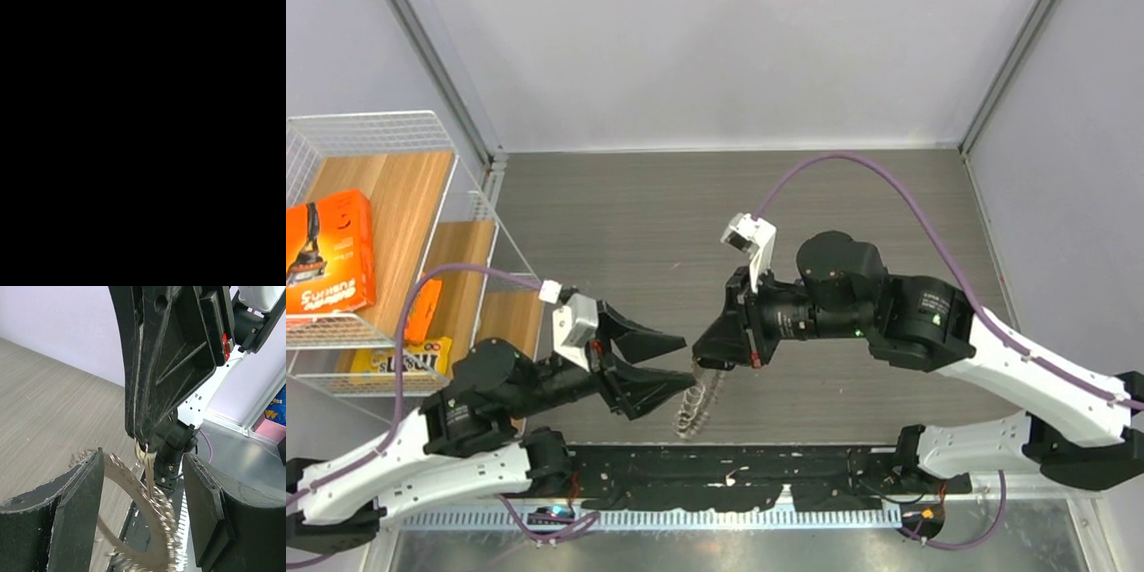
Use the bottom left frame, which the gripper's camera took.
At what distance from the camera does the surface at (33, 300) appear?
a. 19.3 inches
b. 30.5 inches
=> b
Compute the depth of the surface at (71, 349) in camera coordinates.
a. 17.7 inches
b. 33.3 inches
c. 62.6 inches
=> b
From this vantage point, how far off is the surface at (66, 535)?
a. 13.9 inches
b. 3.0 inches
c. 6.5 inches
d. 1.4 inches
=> b
